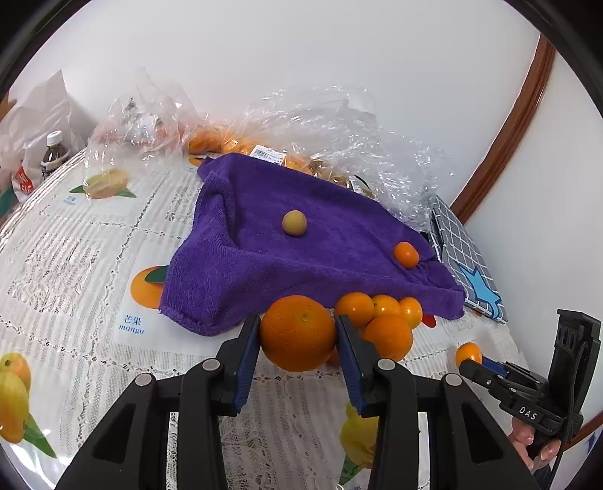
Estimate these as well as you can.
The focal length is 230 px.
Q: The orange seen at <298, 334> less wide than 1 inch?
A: no
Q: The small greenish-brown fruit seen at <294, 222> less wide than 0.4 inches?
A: no
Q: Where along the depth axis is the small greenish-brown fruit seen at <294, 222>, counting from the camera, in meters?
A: 0.239 meters
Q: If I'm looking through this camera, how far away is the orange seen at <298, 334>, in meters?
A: 0.101 meters
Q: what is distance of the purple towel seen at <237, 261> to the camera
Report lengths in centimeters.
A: 14.6 centimeters
